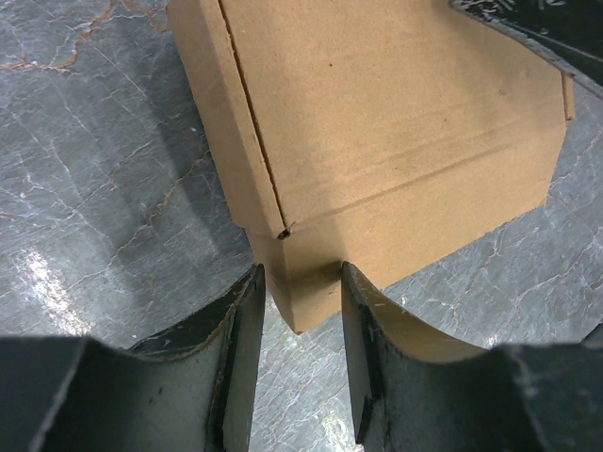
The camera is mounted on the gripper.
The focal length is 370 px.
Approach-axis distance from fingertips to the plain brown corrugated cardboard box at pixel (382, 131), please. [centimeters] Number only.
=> 3.3
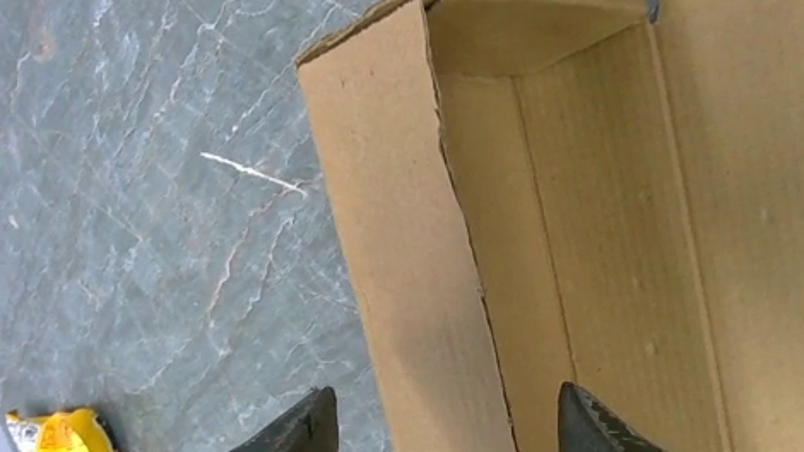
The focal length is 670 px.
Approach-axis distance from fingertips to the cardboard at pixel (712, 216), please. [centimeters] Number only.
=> 7.5
